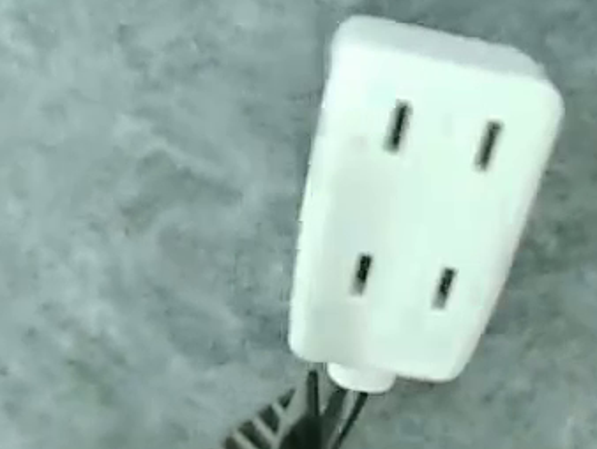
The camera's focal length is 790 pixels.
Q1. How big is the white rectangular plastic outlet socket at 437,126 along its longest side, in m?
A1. 0.055 m.

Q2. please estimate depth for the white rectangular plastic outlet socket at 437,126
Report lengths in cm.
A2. 10.1 cm.

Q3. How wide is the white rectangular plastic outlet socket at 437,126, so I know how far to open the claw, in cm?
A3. 3.0 cm.

